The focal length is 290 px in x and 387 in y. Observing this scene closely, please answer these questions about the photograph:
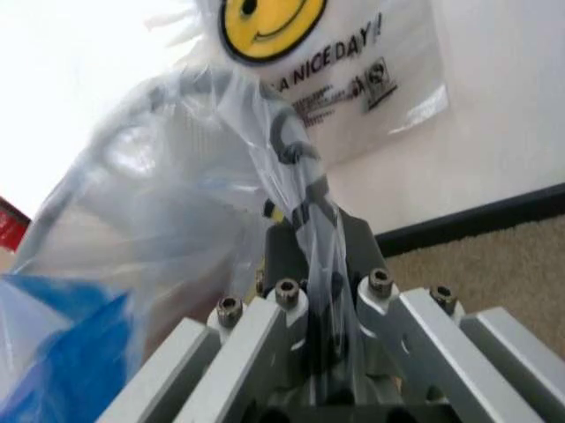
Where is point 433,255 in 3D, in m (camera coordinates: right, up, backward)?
(0.281, -0.057, -0.518)

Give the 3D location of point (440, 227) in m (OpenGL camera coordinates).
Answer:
(0.281, -0.019, -0.498)

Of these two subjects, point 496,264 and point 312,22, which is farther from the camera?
point 496,264

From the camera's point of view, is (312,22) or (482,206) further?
(482,206)

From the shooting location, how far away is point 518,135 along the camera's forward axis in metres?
0.381

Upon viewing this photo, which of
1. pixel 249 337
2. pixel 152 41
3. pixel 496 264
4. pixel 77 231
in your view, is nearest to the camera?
pixel 249 337

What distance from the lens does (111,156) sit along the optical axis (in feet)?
0.562

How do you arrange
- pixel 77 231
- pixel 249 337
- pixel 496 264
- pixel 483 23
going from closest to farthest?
pixel 249 337
pixel 77 231
pixel 483 23
pixel 496 264

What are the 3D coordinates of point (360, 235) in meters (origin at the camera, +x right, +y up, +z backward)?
(0.031, -0.006, -0.110)

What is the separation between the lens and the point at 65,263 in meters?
0.179

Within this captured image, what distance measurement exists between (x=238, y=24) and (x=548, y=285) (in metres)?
0.504

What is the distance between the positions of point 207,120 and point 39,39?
17.86 inches

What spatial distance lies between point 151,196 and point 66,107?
0.450 metres

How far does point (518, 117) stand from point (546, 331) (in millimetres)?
222

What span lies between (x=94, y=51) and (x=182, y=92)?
379mm

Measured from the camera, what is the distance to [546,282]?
0.410 meters

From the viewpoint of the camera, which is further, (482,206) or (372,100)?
(482,206)

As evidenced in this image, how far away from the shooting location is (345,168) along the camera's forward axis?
46.3 cm

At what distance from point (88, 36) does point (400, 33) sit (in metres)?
0.420

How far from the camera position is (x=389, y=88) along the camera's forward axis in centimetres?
35.4

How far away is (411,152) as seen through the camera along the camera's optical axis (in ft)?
1.393

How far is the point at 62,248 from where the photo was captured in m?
0.178

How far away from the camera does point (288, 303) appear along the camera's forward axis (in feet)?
0.282
